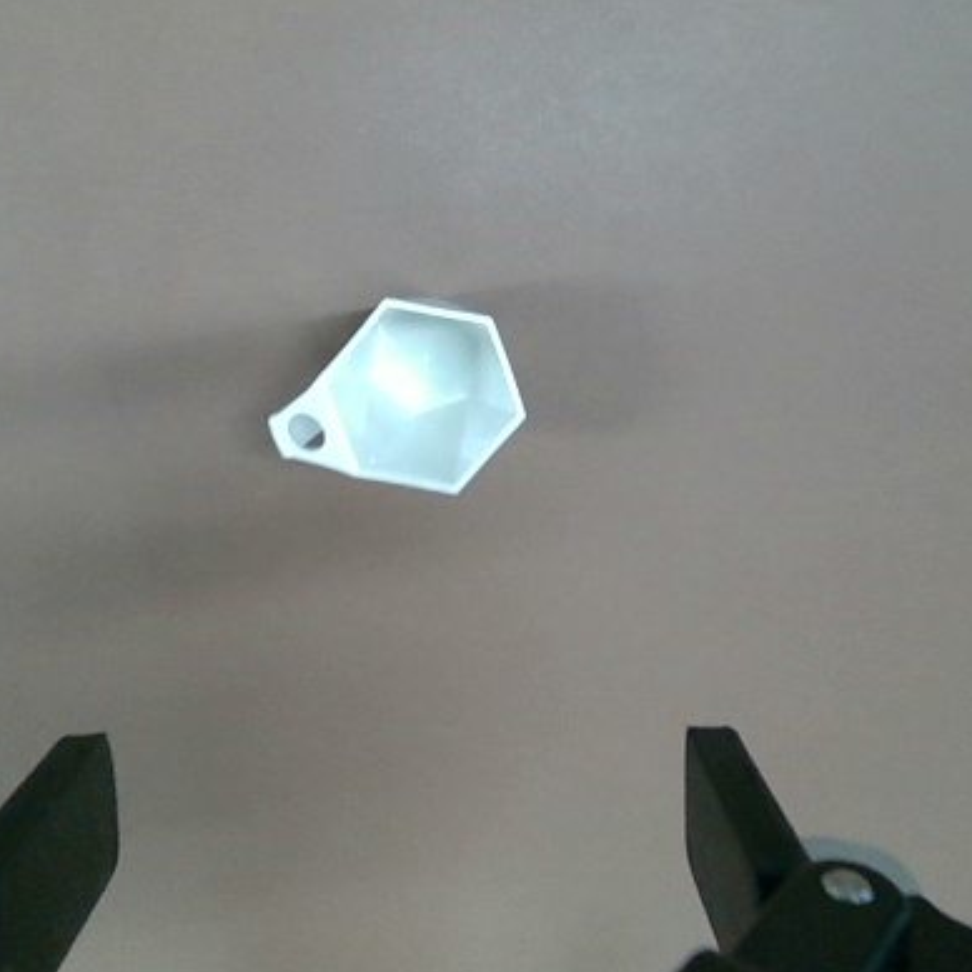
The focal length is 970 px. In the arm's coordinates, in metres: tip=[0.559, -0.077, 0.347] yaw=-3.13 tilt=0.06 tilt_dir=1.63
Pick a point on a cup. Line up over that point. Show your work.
Cup: at (429, 399)
Where the gripper would land: (434, 405)
Error right in the picture ≈ -0.002 m
Error up in the picture ≈ 0.003 m
Picture right, in the arm's axes = (cos(yaw), sin(yaw)) = (cos(-3.13), sin(-3.13)) = (-1.000, -0.012)
Picture up, in the arm's axes = (-sin(yaw), cos(yaw)) = (0.012, -1.000)
Move = error right × picture right + error up × picture up = -0.002 × (-1.000, -0.012) + 0.003 × (0.012, -1.000) = (0.002, -0.003) m
Target = tip + move = (0.559, -0.077) + (0.002, -0.003) = (0.561, -0.080) m
Distance to move = √(0.002² + (-0.003)²) = 0.004 m
Already lined up (within 0.02 m)? 0.004 < 0.02, so yes
